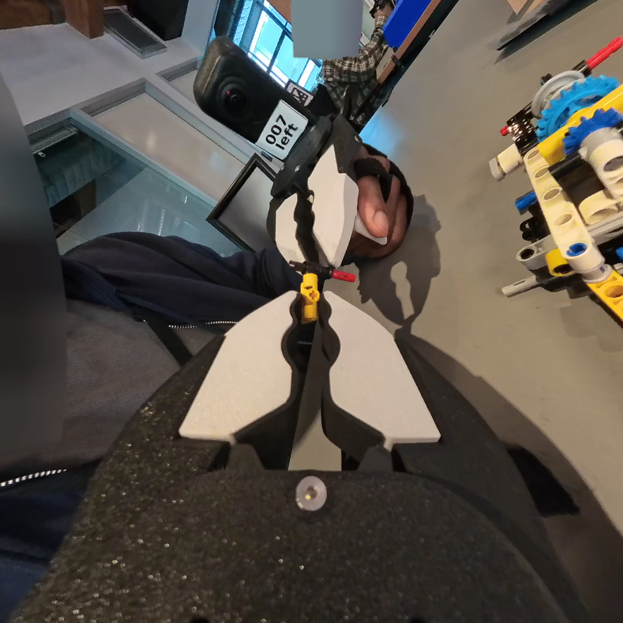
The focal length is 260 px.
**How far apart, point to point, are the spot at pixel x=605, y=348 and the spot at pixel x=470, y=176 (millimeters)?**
170 mm

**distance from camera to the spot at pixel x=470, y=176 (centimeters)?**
21.3 cm

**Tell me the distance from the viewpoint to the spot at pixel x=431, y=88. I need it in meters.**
0.381 m

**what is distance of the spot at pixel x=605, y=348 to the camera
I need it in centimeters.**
9.8 cm

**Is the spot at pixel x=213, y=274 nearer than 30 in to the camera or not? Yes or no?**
yes

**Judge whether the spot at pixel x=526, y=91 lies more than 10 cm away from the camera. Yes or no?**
yes

